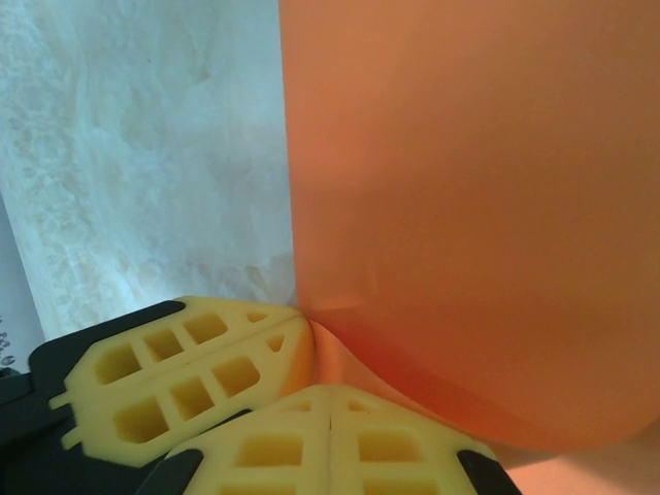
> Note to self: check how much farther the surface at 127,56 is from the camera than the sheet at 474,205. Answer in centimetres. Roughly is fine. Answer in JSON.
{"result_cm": 9}
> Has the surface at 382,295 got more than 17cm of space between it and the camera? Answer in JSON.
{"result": false}
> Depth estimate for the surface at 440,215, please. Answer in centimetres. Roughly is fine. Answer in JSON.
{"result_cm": 9}
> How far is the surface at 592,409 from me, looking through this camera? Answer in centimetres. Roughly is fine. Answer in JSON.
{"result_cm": 7}
